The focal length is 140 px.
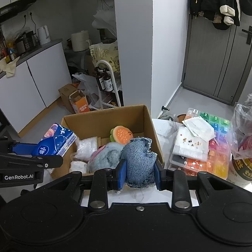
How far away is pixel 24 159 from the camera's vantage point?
0.12 metres

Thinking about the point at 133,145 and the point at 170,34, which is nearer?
the point at 133,145

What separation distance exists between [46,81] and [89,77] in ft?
1.84

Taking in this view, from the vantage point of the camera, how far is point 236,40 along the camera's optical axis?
964 millimetres

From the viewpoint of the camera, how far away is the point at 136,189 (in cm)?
29.5

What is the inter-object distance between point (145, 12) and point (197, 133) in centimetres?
70.2

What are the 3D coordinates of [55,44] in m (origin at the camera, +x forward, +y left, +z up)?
(1.338, 0.833, 0.931)

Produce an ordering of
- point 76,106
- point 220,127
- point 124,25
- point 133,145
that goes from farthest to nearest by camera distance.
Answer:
point 76,106
point 124,25
point 220,127
point 133,145

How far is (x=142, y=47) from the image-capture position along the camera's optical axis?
2.528 ft

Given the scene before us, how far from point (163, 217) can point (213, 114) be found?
1.68 metres

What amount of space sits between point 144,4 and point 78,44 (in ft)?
4.07

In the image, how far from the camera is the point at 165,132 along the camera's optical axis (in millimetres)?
399

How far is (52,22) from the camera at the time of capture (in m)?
1.47

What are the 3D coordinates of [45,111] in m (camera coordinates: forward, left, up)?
(1.599, 1.015, 0.180)

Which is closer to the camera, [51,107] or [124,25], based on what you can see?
[124,25]

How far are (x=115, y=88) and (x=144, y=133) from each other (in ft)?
2.65

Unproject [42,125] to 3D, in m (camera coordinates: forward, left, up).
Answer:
(1.517, 0.997, 0.011)

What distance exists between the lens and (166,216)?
0.158 feet

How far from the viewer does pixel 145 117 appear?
33.2cm

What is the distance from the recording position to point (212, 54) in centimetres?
126.3

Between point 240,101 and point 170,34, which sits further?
point 240,101

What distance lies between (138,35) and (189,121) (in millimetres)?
656

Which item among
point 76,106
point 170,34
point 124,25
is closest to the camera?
point 124,25
